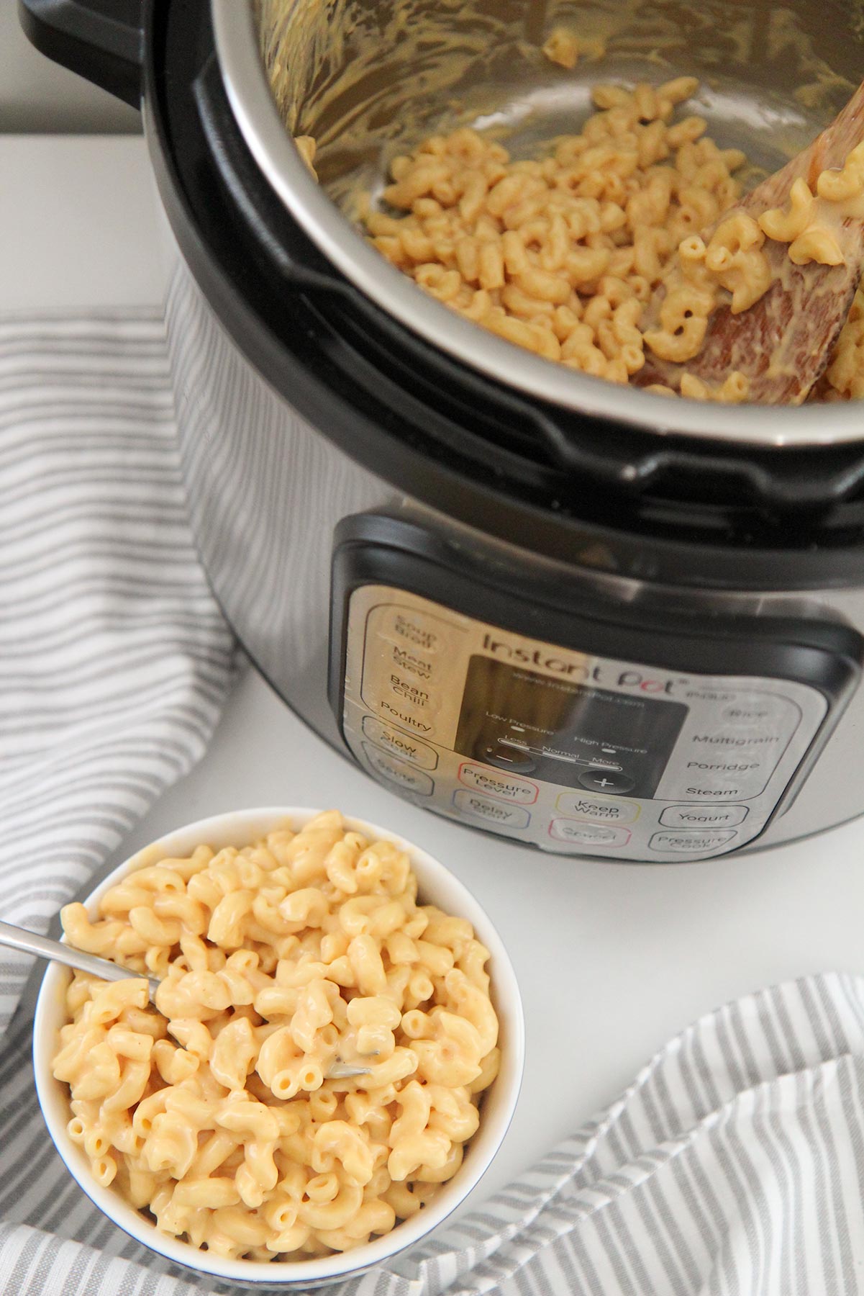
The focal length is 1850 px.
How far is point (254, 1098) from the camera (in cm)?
55.5
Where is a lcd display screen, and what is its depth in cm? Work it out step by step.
Position in the image: (565, 729)
Opposite edges: (461, 708), (671, 752)
Size in the image = sqrt((671 - 461)^2 + (752 - 708)^2) = 215 px
Physical size: about 6.2 cm
Depth = focal length * physical size / size in the image = 1850 * 6.2 / 215 = 53.3 cm
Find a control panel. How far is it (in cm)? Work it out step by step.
Position in the image: (566, 735)
Opposite edges: (344, 685), (788, 785)
Size in the image = sqrt((788 - 344)^2 + (785 - 685)^2) = 455 px
Physical size: about 13.3 cm
Depth = focal length * physical size / size in the image = 1850 * 13.3 / 455 = 54.1 cm
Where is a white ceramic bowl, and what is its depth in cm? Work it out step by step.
Position in the image: (399, 1234)
Opposite edges: (65, 1160), (512, 978)
Size in the image = sqrt((512 - 65)^2 + (1160 - 978)^2) = 483 px
Physical size: about 14.8 cm
Depth = focal length * physical size / size in the image = 1850 * 14.8 / 483 = 56.7 cm
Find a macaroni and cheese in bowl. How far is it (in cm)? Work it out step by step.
Position in the image: (275, 1042)
Opposite edges: (57, 1143), (500, 949)
Size in the image = sqrt((500 - 57)^2 + (1143 - 949)^2) = 484 px
Physical size: about 14.7 cm
Depth = focal length * physical size / size in the image = 1850 * 14.7 / 484 = 56.2 cm
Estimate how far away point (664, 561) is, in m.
0.47
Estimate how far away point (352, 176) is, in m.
0.74
